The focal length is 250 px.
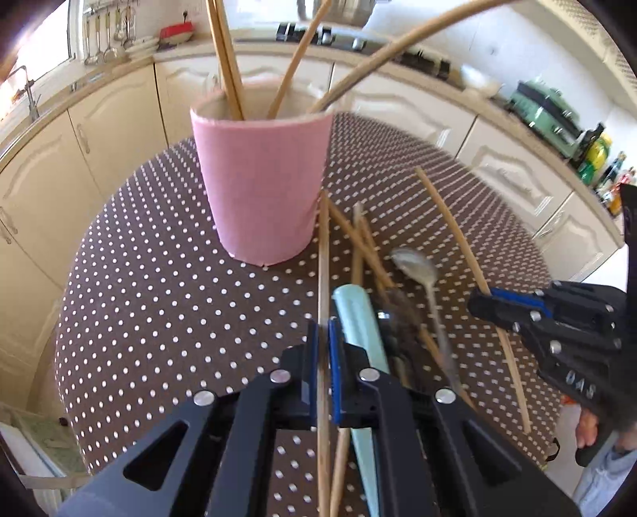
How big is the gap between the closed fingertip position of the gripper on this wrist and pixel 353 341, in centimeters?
2.2

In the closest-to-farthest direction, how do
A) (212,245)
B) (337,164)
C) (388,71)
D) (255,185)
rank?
1. (255,185)
2. (212,245)
3. (337,164)
4. (388,71)

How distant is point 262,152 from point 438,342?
0.534 feet

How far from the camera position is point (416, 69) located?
0.481 meters

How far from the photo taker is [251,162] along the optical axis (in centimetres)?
10.2

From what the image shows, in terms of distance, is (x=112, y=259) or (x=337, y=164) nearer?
(x=112, y=259)

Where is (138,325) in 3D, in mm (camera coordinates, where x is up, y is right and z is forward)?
(-40, -123, 129)

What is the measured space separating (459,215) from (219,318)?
25.8cm

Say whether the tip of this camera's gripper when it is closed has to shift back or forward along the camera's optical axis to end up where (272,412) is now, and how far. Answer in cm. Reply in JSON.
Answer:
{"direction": "back", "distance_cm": 6.7}

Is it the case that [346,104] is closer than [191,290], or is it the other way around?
[191,290]

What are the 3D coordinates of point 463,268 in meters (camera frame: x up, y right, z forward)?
(-0.002, 0.132, 0.199)

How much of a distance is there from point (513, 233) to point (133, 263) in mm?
417

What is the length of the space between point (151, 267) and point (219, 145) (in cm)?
11.8

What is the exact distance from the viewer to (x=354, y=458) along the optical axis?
0.107m

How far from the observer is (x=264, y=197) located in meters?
0.123

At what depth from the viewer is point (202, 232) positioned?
0.178 meters

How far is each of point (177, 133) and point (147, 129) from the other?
15.7 cm

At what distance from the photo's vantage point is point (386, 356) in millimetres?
141

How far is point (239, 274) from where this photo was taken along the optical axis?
0.536 feet

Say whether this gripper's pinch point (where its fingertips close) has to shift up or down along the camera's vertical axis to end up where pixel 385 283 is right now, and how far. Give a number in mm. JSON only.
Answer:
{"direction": "up", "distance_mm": 22}

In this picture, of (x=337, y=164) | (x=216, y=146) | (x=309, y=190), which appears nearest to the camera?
(x=216, y=146)

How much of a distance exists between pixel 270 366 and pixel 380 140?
314 mm

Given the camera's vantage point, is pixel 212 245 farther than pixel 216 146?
Yes

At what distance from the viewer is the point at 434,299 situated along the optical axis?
0.577 ft

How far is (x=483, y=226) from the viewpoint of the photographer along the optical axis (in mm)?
241

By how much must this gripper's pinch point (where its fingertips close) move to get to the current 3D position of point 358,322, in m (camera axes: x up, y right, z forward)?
(0.001, 0.023, 0.013)

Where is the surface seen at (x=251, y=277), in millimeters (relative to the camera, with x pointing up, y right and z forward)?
(-8, -48, 164)
